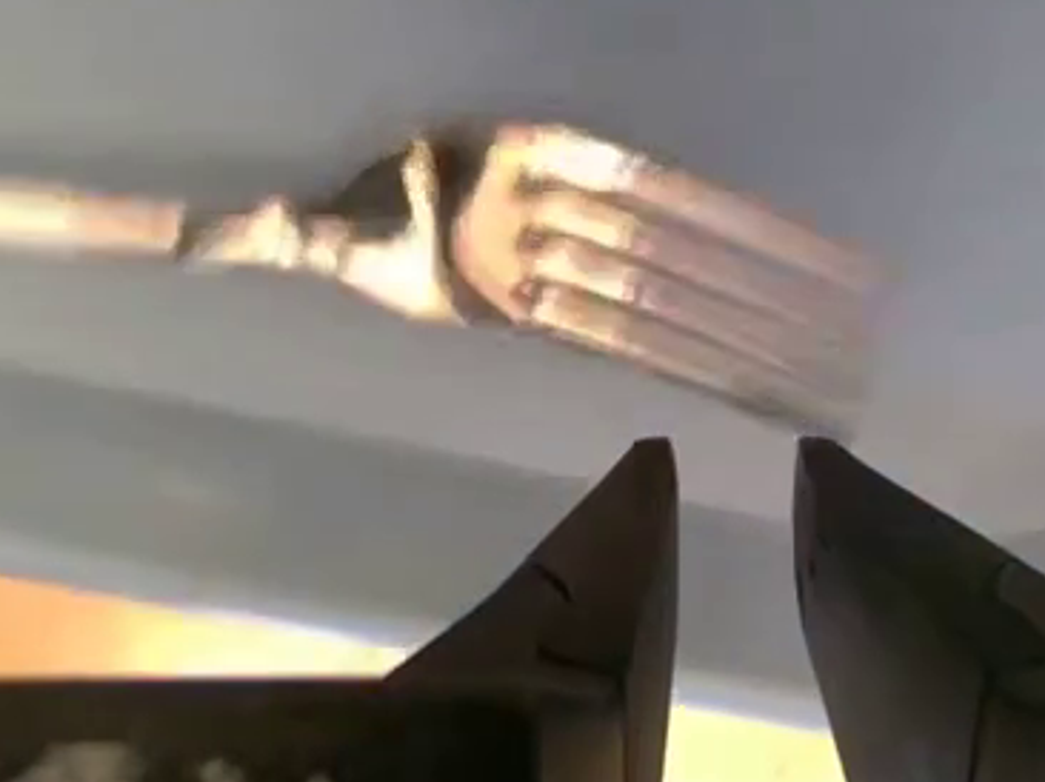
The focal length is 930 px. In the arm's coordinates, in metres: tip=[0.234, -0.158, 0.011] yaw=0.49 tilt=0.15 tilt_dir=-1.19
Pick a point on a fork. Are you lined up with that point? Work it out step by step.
Fork: pixel (515, 226)
Spot straight below the gripper: (709, 388)
Offset right in the image: about -0.025 m
Offset up in the image: about 0.025 m
Image right, in the arm's axes = (cos(yaw), sin(yaw)) = (cos(0.49), sin(0.49)) = (0.882, 0.471)
Image up, in the arm's axes = (-sin(yaw), cos(yaw)) = (-0.471, 0.882)
Move = offset right * image right + offset up * image up = -0.025 * (0.882, 0.471) + 0.025 * (-0.471, 0.882) = (-0.034, 0.010) m
Target = tip + move = (0.234, -0.158) + (-0.034, 0.010) = (0.200, -0.148) m
Distance to move = sqrt((-0.034)^2 + 0.010^2) = 0.035 m
Lined up (within 0.02 m)? 0.035 >= 0.02, so no
